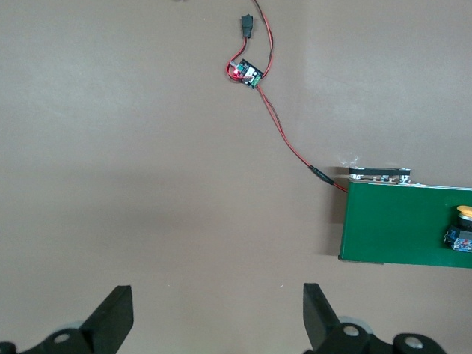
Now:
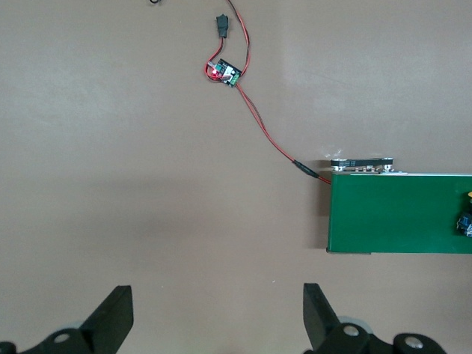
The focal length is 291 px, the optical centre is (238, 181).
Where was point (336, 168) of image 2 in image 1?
[354, 176]
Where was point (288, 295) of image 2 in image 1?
[295, 300]
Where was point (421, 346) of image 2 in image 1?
on the gripper
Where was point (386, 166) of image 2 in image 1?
[403, 177]
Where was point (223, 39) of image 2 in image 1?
[246, 39]
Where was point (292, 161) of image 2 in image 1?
[308, 166]
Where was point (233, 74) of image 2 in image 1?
[254, 75]
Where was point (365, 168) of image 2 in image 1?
[382, 178]
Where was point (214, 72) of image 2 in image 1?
[235, 72]
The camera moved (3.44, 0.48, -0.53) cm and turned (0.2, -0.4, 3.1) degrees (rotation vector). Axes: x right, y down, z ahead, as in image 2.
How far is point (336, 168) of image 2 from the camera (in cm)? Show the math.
Match in image 1: (354, 176)
Lens distortion: small
Corrected for the turn = (354, 176) rotated by (-0.2, 0.4, -3.1) degrees = (356, 171)
Shift in x = 356 - 336 = 20 px
Pixels from centre = 356 - 238 = 118 px
Depth = (focal length × move right - pixels from centre × move ahead) / shift = (291 × 3.44 - 118 × (-0.53)) / 20 = (1001.04 - (-62.54)) / 20 = 1063.58 / 20 = 53.2 cm
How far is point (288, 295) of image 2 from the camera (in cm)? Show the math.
Match in image 1: (295, 300)
Lens distortion: small
Corrected for the turn = (295, 300) rotated by (-0.2, 0.4, -3.1) degrees = (304, 298)
Shift in x = 304 - 288 = 16 px
Pixels from centre = 304 - 238 = 66 px
Depth = (focal length × move right - pixels from centre × move ahead) / shift = (291 × 3.44 - 66 × (-0.53)) / 16 = (1001.04 - (-34.98)) / 16 = 1036.02 / 16 = 64.8 cm
